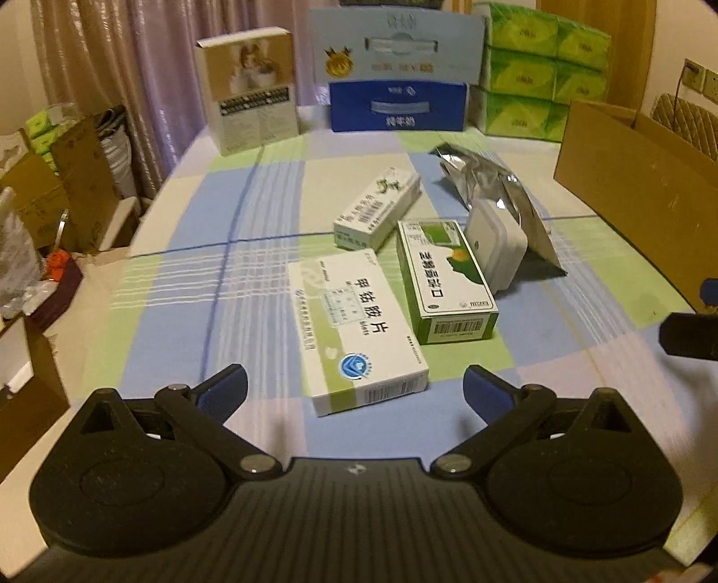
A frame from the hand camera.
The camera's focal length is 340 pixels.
Say which is more distant from the camera: the surface at x=84, y=286 or the surface at x=613, y=326. the surface at x=84, y=286
At what distance from the camera does the surface at x=101, y=137 appear? Answer in m. roughly 0.908m
What's the z-distance of the surface at x=321, y=180 from the camera? Answer in m. roughly 0.393m
Does the camera see the surface at x=239, y=141 at a greater distance than the surface at x=77, y=289? no
